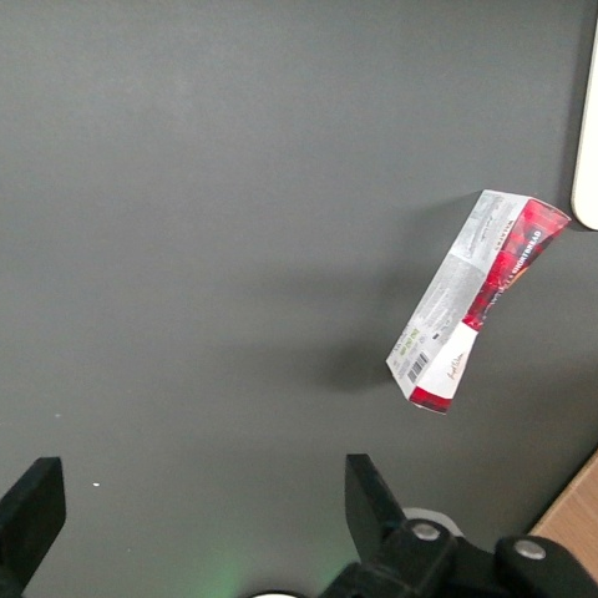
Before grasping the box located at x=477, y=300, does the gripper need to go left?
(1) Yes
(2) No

2

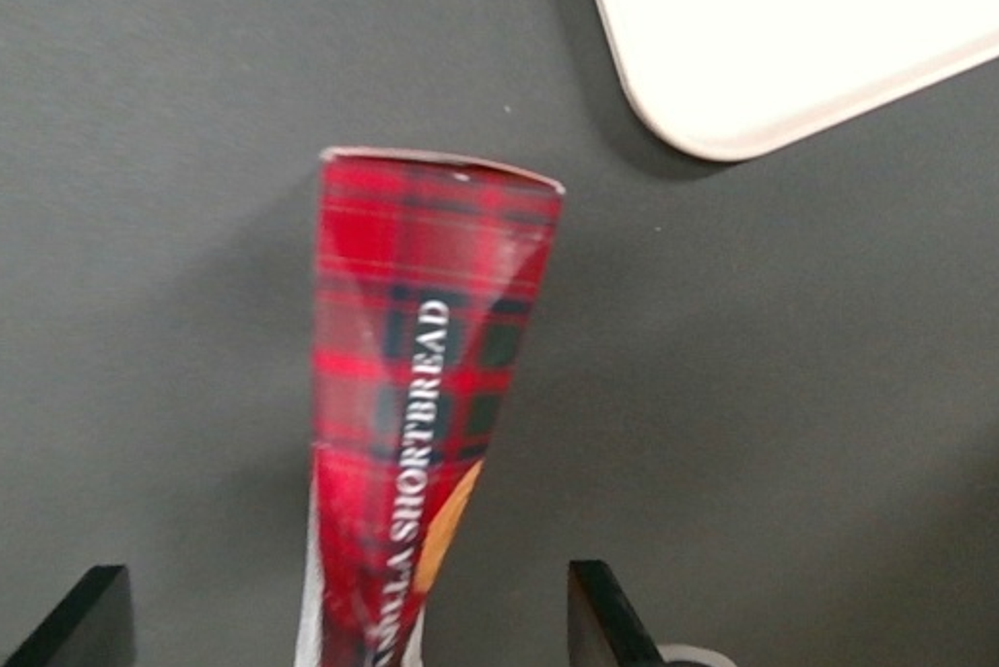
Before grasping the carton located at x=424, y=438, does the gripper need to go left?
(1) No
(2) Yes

1

